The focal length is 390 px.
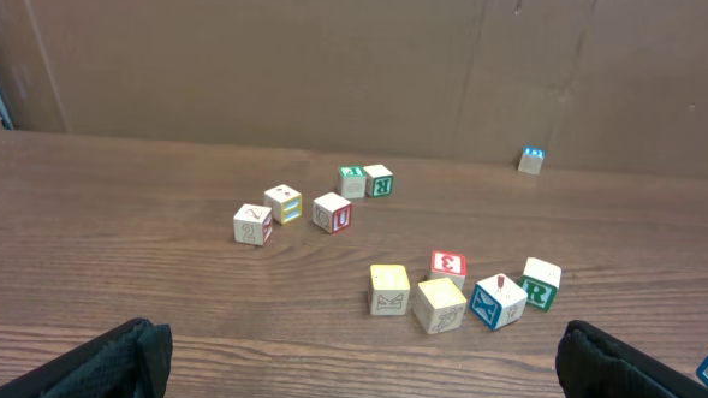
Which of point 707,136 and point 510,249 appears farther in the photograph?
point 707,136

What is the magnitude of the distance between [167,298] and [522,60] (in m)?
0.540

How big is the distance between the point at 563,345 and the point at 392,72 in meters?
0.533

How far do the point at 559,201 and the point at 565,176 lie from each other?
9.6cm

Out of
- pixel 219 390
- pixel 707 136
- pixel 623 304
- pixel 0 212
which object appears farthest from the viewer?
pixel 707 136

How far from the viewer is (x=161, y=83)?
24.20 inches

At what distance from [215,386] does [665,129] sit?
706 mm

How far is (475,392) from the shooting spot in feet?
0.889

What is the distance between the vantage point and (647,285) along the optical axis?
0.388 metres

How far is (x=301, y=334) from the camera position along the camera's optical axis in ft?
0.995

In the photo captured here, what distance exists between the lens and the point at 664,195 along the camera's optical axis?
57.0cm

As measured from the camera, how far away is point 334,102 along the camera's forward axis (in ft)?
1.985

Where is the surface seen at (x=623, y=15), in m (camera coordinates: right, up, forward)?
(0.363, 0.248, 0.528)

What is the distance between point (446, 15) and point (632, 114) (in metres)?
0.325

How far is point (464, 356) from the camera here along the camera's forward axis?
0.974ft

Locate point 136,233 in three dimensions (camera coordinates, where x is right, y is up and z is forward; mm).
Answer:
(-227, -36, 402)

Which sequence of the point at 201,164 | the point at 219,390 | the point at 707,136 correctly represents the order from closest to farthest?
the point at 219,390 → the point at 201,164 → the point at 707,136

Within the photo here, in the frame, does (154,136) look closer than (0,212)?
No

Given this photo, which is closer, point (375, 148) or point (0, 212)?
point (0, 212)

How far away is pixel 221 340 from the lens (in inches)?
11.54

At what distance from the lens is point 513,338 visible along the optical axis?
12.44 inches

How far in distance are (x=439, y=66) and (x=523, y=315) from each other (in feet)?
1.224

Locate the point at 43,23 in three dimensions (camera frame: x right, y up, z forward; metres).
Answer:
(-0.475, 0.269, 0.590)
